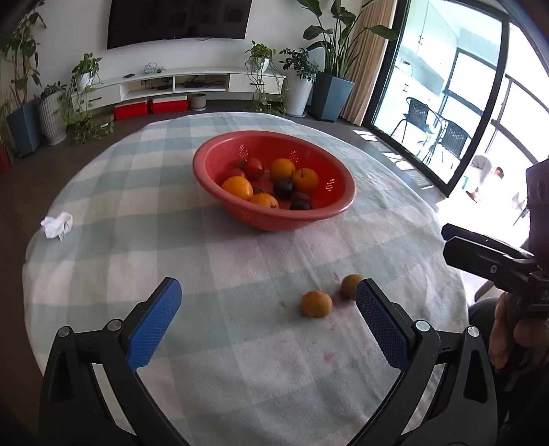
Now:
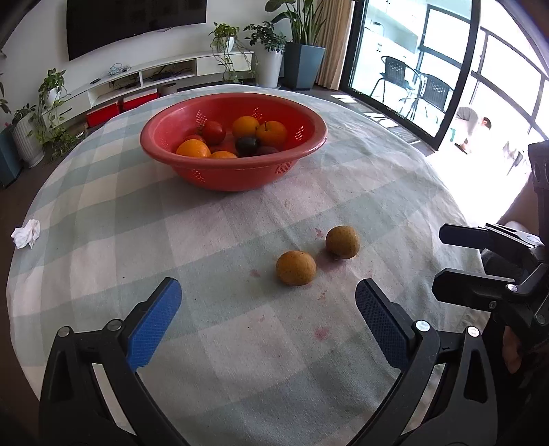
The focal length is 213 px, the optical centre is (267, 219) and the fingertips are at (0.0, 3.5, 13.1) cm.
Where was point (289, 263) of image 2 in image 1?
[313, 300]
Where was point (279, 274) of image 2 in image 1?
[303, 308]
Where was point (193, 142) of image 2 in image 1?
[239, 180]
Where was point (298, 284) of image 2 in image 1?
[316, 317]
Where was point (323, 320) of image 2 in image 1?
[330, 347]
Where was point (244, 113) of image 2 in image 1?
[283, 155]
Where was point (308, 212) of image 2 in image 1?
[329, 258]
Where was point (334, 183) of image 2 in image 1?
[352, 234]
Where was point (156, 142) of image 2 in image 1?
[208, 174]
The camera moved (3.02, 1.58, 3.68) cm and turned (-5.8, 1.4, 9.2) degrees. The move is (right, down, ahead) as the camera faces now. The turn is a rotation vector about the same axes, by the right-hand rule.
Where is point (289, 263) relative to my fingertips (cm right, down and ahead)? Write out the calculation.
In image 1: (313, 300)
Lens distortion: too large to triangulate
Depth: about 14.4 cm
Right of the camera = (x - centre x) * depth / focal length = (289 - 267) * 14.4 / 213 = 1.5 cm
Down from the camera = (y - centre y) * depth / focal length = (263 - 219) * 14.4 / 213 = 3.0 cm
From the fingertips = (right, down, depth) - fingertips = (1.5, 3.0, 14.4) - (0.0, 3.5, 13.1) = (1.5, -0.5, 1.3) cm
Is that point where the fingertips would close? maybe
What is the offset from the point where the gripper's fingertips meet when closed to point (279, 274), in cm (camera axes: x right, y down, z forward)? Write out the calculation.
In image 1: (303, 308)
Lens distortion: too large to triangulate
Depth: about 14.8 cm
Right of the camera = (x - centre x) * depth / focal length = (279 - 267) * 14.8 / 213 = 0.8 cm
Down from the camera = (y - centre y) * depth / focal length = (274 - 219) * 14.8 / 213 = 3.8 cm
From the fingertips = (right, down, depth) - fingertips = (0.8, 3.8, 14.8) - (0.0, 3.5, 13.1) = (0.8, 0.3, 1.7) cm
Is that point where the fingertips would close? no
